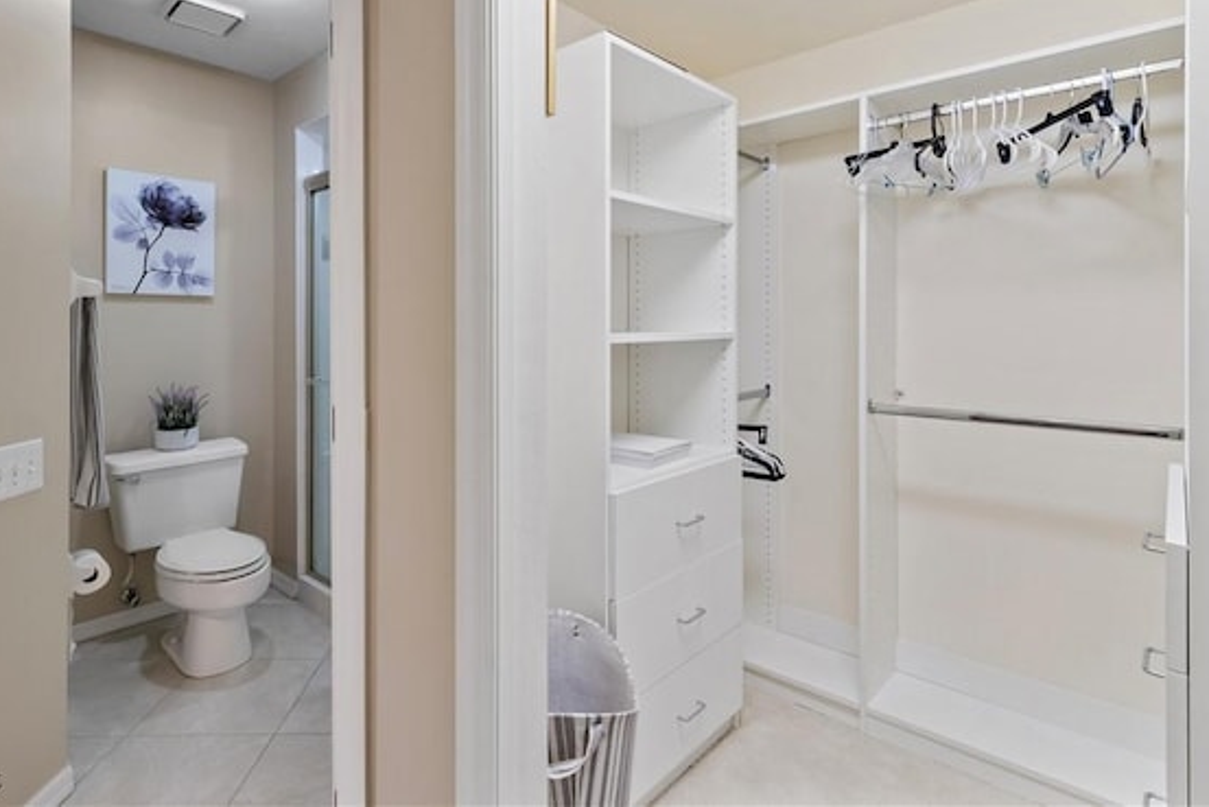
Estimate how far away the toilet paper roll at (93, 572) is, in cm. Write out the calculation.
Edge pixels: (87, 548), (87, 595)
True size ≈ 16.0 cm
Apparent size = 595 − 548 = 47 px
Focal length ≈ 640 px
Depth = focal length × true size / apparent size = 640 × 16.0 / 47 = 217.9 cm
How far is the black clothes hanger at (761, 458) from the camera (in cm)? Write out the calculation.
Edge pixels: (741, 465), (785, 465)
True size ≈ 15.1 cm
Apparent size = 785 − 741 = 44 px
Depth = focal length × true size / apparent size = 640 × 15.1 / 44 = 219.6 cm
